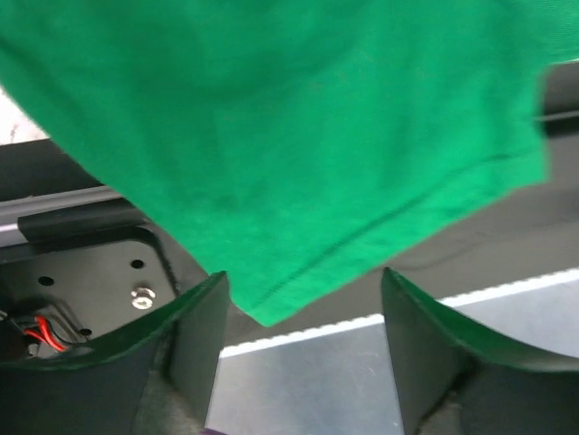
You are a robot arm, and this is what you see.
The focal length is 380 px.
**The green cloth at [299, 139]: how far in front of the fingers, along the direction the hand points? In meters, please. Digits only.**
0.053

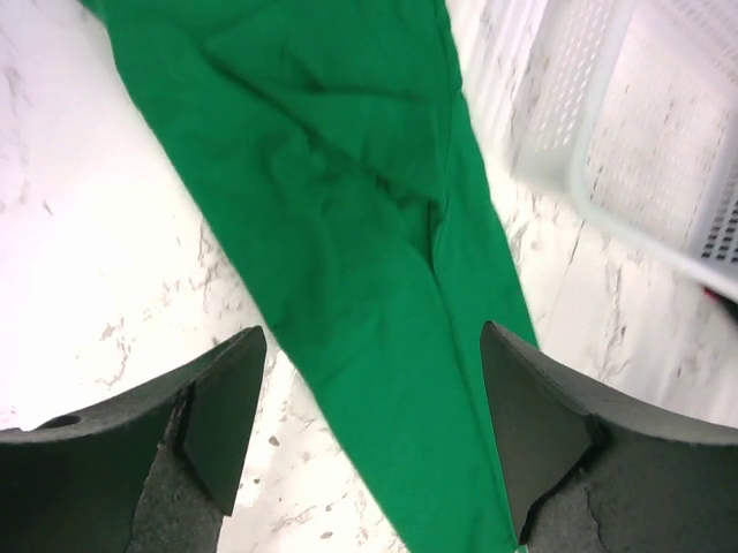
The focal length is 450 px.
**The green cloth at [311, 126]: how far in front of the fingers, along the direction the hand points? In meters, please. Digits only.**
0.186

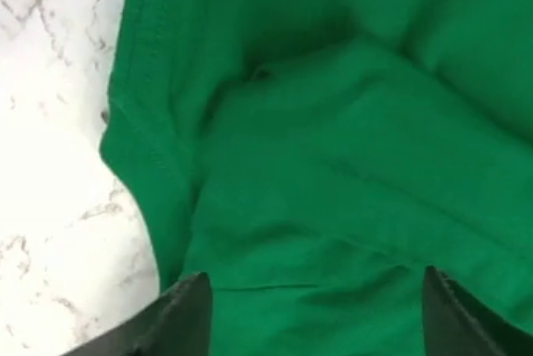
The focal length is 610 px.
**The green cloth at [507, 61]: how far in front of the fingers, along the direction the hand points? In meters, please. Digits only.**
0.087

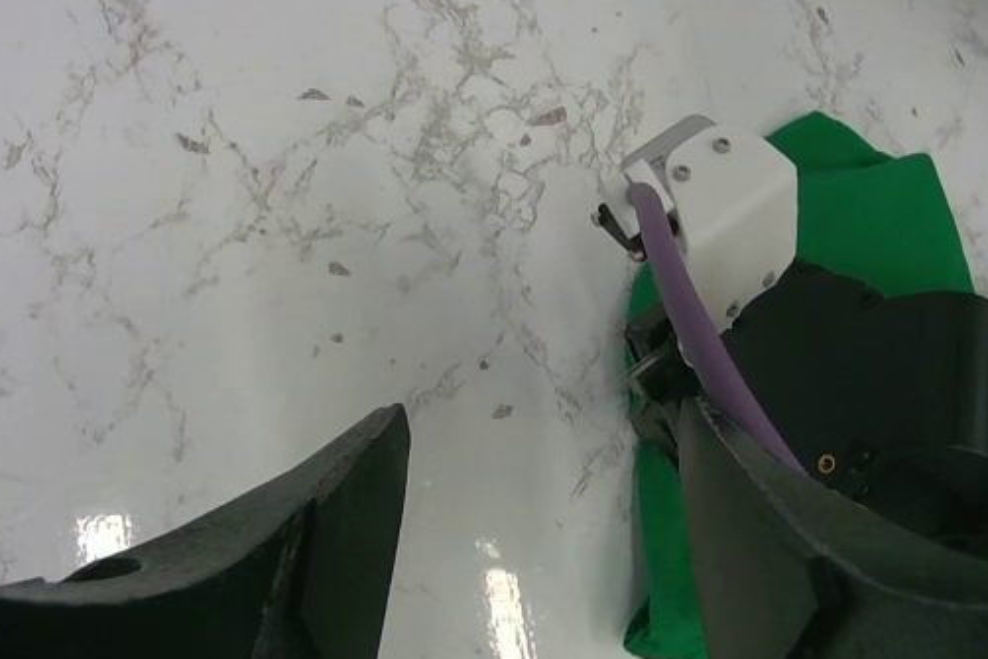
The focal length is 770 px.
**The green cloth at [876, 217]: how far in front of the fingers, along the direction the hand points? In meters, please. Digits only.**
0.246

